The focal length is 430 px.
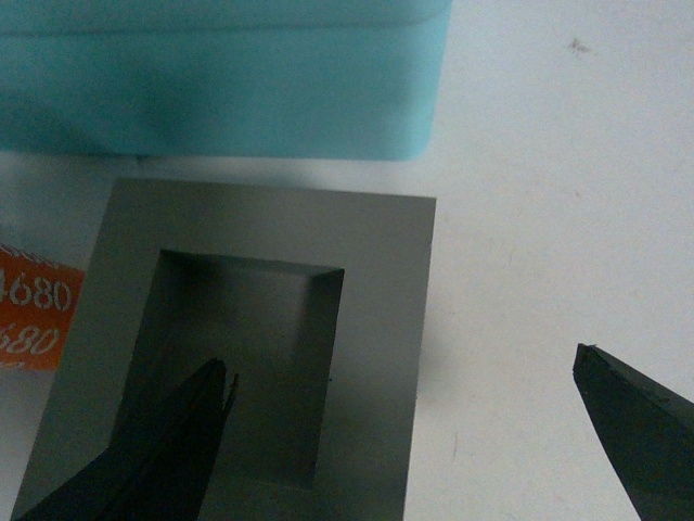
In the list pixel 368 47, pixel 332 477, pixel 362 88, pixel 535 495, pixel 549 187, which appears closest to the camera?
pixel 332 477

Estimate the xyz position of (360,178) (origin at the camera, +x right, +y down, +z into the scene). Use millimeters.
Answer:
(6, -40, 201)

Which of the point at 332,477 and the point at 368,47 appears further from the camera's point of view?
the point at 368,47

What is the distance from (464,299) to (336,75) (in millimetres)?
102

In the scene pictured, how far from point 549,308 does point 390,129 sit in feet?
0.314

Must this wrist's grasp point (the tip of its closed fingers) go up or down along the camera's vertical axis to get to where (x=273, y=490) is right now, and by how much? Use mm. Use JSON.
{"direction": "down", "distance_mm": 29}

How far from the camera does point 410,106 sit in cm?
14.6

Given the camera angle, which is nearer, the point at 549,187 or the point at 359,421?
the point at 359,421

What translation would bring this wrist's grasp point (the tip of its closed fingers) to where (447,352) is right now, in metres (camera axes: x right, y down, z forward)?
(0.033, 0.013, 0.075)

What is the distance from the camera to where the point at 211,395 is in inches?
3.57

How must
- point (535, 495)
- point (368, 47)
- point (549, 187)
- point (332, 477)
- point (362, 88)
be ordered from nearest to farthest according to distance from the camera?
point (332, 477) < point (368, 47) < point (362, 88) < point (535, 495) < point (549, 187)

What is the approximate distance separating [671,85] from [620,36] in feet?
0.109

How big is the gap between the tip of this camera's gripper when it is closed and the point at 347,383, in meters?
0.009

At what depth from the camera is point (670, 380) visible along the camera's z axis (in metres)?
0.162

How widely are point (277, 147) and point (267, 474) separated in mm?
130

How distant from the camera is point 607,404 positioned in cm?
8.9

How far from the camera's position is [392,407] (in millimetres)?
97

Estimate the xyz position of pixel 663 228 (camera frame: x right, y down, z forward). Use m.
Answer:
(0.130, -0.015, 0.176)

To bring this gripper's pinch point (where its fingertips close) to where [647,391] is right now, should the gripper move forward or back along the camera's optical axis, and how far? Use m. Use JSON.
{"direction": "back", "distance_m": 0.020}

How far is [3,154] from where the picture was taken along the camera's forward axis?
0.231 metres

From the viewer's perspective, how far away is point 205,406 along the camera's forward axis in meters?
0.087

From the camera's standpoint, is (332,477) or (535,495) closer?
(332,477)

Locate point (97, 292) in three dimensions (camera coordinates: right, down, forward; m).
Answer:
(-0.067, 0.007, 0.115)

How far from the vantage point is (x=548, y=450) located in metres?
0.161

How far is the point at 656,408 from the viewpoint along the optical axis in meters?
0.076

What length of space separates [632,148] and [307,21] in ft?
0.511

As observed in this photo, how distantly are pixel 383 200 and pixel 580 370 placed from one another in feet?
0.204
